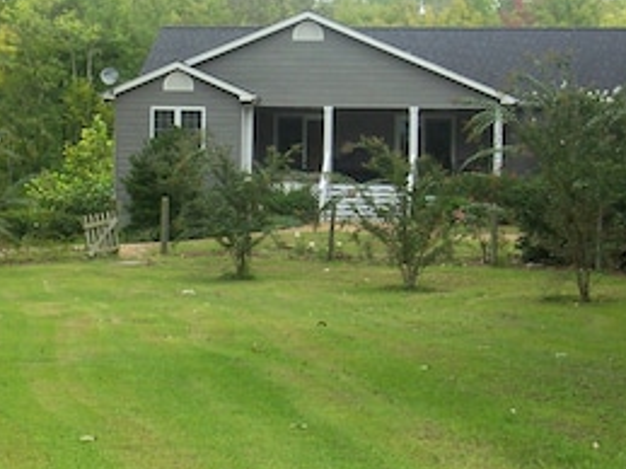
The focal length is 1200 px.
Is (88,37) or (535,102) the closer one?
(535,102)

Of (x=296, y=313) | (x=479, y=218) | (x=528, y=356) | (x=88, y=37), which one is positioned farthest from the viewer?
(x=88, y=37)

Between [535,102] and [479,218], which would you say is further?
[479,218]

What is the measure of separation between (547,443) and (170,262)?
14610 mm

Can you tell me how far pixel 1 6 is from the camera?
5024 centimetres

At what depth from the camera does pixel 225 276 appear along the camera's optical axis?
18.5 meters

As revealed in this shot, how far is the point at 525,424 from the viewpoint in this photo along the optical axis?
760cm

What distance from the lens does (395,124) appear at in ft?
109

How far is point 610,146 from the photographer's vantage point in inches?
599

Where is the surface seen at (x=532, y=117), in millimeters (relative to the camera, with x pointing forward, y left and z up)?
(17290, -3056, 1656)

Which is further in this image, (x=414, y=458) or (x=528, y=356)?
(x=528, y=356)

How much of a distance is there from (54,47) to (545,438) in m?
42.7

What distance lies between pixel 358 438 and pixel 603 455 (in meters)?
1.33

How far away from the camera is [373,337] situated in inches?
455

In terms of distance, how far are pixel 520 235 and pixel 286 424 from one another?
13990 mm

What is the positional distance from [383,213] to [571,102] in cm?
309

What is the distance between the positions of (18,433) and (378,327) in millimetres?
5892

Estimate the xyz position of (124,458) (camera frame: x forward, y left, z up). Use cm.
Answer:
(644, 101, -120)

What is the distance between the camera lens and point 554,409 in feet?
26.6

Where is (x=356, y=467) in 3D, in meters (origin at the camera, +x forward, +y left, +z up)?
(6.41, -0.22, -1.22)

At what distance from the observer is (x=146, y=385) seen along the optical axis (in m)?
8.71

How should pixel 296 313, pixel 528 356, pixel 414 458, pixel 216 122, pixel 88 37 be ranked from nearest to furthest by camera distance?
1. pixel 414 458
2. pixel 528 356
3. pixel 296 313
4. pixel 216 122
5. pixel 88 37

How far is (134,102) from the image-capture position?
100ft
